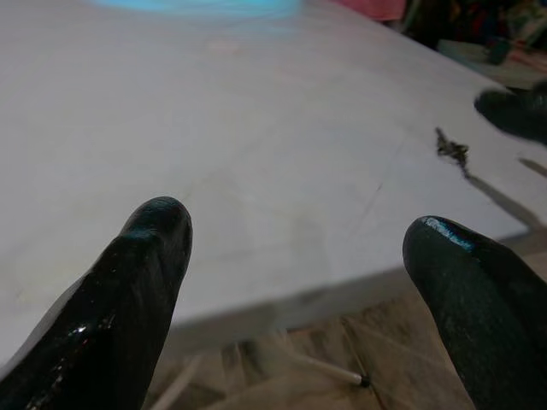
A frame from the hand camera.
Question: Which one's nearer, the spot at pixel (x=108, y=149) or the spot at pixel (x=276, y=280)?
Options: the spot at pixel (x=108, y=149) | the spot at pixel (x=276, y=280)
Answer: the spot at pixel (x=276, y=280)

Question: Estimate how far from the lens the spot at pixel (x=111, y=289) is.
Options: 4.2 centimeters | 9.3 centimeters | 6.2 centimeters
Answer: 6.2 centimeters

Question: How long would a straight line from the spot at pixel (x=111, y=289) to the spot at pixel (x=276, y=280) be?
Options: 3.4 centimeters | 5.4 centimeters | 8.6 centimeters | 13.7 centimeters
Answer: 13.7 centimeters

Question: The spot at pixel (x=418, y=243) is how far from the camera?
Options: 15.2 centimeters | 9.8 centimeters | 6.3 centimeters
Answer: 9.8 centimeters

Question: The spot at pixel (x=135, y=102) — depth?
Options: 59.2 centimeters | 32.8 centimeters
Answer: 32.8 centimeters

Question: Answer this for the image: the spot at pixel (x=339, y=263) closer to the camera than the spot at pixel (x=303, y=336)?
Options: Yes | No
Answer: Yes

